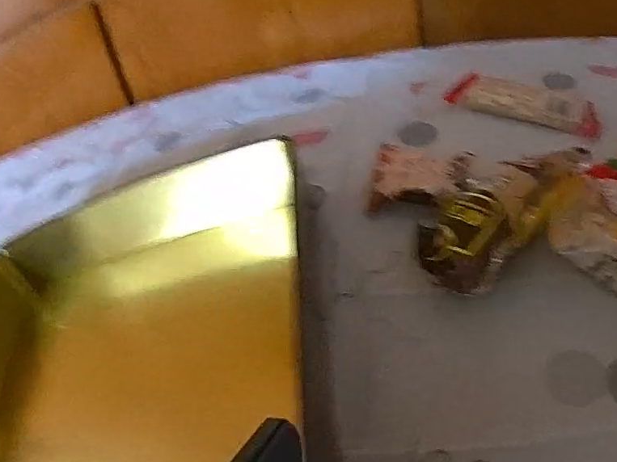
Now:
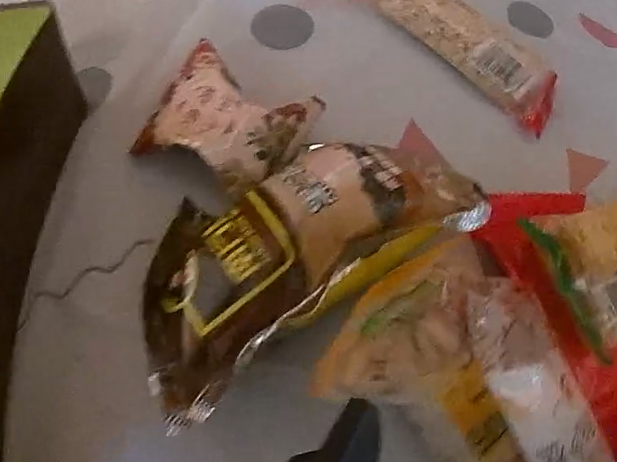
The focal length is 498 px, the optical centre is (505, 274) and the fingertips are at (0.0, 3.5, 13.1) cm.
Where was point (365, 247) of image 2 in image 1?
[535, 199]
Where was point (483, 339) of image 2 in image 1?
[616, 200]
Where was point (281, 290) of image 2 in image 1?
[501, 227]
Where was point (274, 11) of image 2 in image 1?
[407, 127]
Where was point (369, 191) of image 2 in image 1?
[526, 170]
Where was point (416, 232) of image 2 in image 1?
[557, 185]
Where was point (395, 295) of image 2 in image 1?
[564, 209]
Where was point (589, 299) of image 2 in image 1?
out of view
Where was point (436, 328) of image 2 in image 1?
[591, 215]
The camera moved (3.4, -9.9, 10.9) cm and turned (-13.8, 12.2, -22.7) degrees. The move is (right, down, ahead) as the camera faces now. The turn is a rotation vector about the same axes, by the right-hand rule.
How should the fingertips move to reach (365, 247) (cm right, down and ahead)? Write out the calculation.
In image 1: (535, 199)
Lens distortion: small
With the camera's turn undone = (535, 199) rotated by (13.8, -12.2, 22.7) degrees = (483, 69)
Parallax in y = 69 - 247 = -178 px
Pixels from centre = 69 - 274 = -205 px
Depth = (focal length * move down - pixels from centre * move ahead) / parallax = (498 * (-9.9) - (-205) * 10.9) / (-178) = (-4930.2 - (-2234.5)) / (-178) = -2695.7 / (-178) = 15.1 cm
Right of the camera = (x - centre x) * depth / focal length = (365 - 505) * 15.1 / 498 = -4.2 cm
Down from the camera = (y - centre y) * depth / focal length = (247 - 274) * 15.1 / 498 = -0.8 cm
From the fingertips = (right, down, depth) - fingertips = (-4.2, -0.8, 15.1) - (0.0, 3.5, 13.1) = (-4.2, -4.3, 2.0) cm
Would the fingertips close on that exact spot? no
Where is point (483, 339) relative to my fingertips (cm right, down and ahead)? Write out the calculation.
In image 1: (616, 200)
Lens distortion: small
With the camera's turn undone = (616, 200) rotated by (13.8, -12.2, 22.7) degrees = (558, 108)
Parallax in y = 108 - 339 = -231 px
Pixels from centre = 108 - 274 = -166 px
Depth = (focal length * move down - pixels from centre * move ahead) / parallax = (498 * (-9.9) - (-166) * 10.9) / (-231) = (-4930.2 - (-1809.4)) / (-231) = -3120.8 / (-231) = 13.5 cm
Right of the camera = (x - centre x) * depth / focal length = (483 - 505) * 13.5 / 498 = -0.6 cm
Down from the camera = (y - centre y) * depth / focal length = (339 - 274) * 13.5 / 498 = 1.8 cm
From the fingertips = (right, down, depth) - fingertips = (-0.6, 1.8, 13.5) - (0.0, 3.5, 13.1) = (-0.6, -1.7, 0.4) cm
Would the fingertips close on that exact spot? maybe
